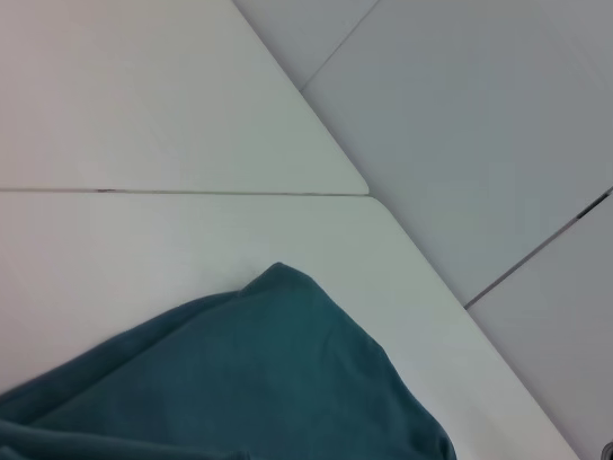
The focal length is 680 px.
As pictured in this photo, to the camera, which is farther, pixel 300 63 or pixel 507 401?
pixel 300 63

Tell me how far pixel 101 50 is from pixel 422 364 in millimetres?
437

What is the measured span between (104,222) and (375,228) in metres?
0.415

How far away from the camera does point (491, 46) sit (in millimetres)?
840

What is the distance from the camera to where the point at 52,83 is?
568 millimetres

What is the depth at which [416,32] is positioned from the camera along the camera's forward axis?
89.5cm

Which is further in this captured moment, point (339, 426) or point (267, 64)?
point (267, 64)

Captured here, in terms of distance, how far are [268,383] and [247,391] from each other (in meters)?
0.023

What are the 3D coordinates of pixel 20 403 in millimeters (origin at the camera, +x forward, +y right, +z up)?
(350, -143, -87)

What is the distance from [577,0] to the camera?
784 millimetres

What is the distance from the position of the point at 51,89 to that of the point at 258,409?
12.16 inches

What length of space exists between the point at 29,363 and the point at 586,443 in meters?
0.655

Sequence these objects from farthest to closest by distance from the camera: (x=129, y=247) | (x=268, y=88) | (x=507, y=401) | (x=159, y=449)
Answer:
(x=268, y=88) → (x=507, y=401) → (x=129, y=247) → (x=159, y=449)

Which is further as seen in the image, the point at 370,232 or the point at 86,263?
the point at 370,232

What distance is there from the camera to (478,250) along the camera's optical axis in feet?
2.816

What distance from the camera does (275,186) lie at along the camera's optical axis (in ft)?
2.378

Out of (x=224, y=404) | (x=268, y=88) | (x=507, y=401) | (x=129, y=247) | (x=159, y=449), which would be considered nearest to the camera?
(x=159, y=449)

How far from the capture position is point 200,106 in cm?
72.9

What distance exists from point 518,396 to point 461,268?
169 millimetres

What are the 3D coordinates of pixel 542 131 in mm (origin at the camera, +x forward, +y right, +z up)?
(811, 279, 117)

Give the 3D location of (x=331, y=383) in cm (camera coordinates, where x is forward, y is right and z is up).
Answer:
(53.4, 2.0, -11.9)

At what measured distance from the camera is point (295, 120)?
898 mm

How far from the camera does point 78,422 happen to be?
14.27 inches
